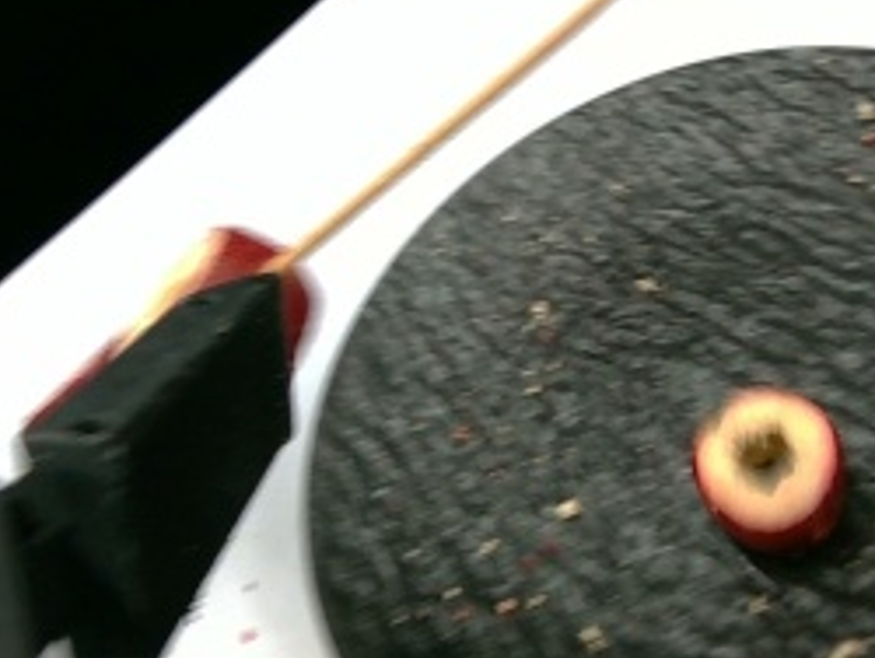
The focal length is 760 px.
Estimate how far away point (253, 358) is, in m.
0.08
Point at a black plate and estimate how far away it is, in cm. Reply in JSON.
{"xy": [680, 253], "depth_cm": 21.3}
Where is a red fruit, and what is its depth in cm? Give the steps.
Position in the image: (768, 449)
Edge pixels: (770, 390), (770, 551)
Apparent span = 551 - 390 = 161 px
Actual span ≈ 3.1 cm
Depth = focal length · actual span / apparent span = 760 · 3.1 / 161 = 14.6 cm
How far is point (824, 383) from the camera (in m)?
0.17
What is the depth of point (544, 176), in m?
0.25
